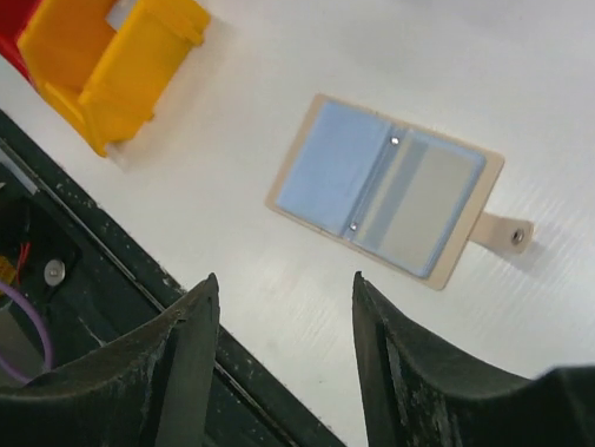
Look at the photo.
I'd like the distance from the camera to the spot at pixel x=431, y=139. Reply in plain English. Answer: Looking through the camera, the spot at pixel x=431, y=139 is about 341 mm away.
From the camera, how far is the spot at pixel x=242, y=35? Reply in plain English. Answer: Measured from the camera, the spot at pixel x=242, y=35 is 432 mm away.
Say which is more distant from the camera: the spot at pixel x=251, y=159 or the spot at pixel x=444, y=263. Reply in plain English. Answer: Between the spot at pixel x=444, y=263 and the spot at pixel x=251, y=159, the one that lies farther from the camera is the spot at pixel x=251, y=159.
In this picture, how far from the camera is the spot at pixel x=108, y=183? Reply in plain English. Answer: Looking through the camera, the spot at pixel x=108, y=183 is about 476 mm away.
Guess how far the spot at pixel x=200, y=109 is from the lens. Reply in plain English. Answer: From where the picture was taken, the spot at pixel x=200, y=109 is about 439 mm away.
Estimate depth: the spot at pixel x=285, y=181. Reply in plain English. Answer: Along the camera's viewing axis, the spot at pixel x=285, y=181 is 386 mm out.
